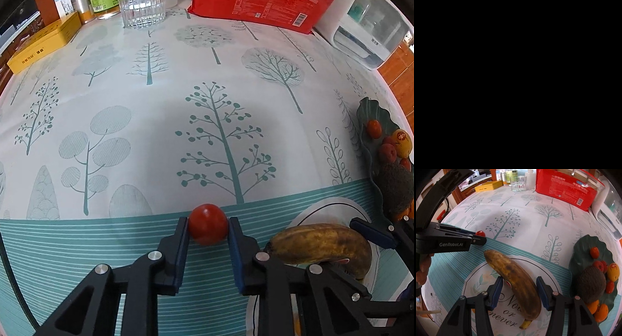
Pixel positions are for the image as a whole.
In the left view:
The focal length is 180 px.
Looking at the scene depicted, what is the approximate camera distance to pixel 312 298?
4.7 cm

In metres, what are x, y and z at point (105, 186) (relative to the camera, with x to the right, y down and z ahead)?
(-0.083, 0.015, 0.128)

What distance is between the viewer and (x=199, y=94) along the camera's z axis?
0.551ft

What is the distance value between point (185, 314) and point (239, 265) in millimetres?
81

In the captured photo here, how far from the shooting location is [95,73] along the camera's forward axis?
16.9cm

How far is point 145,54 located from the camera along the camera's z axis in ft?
0.607

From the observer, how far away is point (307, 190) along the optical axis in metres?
0.147

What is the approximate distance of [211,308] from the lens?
0.106m

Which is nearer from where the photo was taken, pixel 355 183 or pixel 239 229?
pixel 239 229

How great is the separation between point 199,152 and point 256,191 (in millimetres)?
57

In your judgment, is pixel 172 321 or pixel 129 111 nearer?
pixel 172 321

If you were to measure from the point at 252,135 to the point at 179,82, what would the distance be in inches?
3.72

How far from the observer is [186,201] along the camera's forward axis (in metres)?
0.132

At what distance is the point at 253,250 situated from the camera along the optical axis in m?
0.082

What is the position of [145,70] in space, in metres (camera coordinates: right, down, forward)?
(-0.071, -0.113, 0.174)

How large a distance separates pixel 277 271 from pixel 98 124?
0.182 metres

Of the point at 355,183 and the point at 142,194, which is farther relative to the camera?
the point at 355,183

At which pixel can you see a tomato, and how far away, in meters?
(208, 224), 0.106 meters
